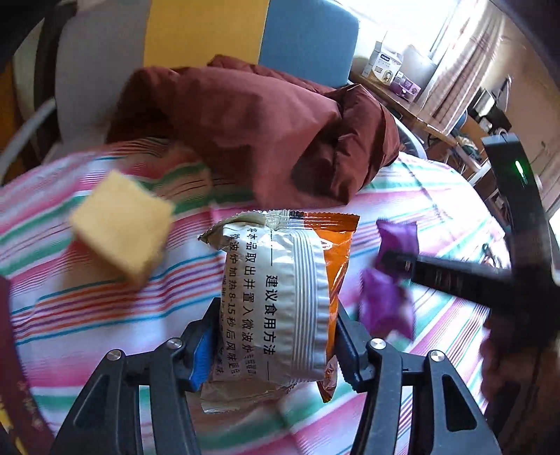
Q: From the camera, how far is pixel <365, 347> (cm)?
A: Depth: 7.4cm.
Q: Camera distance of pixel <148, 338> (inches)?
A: It's 4.6in away.
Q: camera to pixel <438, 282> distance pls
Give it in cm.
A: About 9.1cm.
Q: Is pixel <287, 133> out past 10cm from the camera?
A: yes
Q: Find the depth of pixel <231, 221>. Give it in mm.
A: It's roughly 101mm from the lens.
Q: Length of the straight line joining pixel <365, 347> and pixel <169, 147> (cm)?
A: Just about 25.3cm.
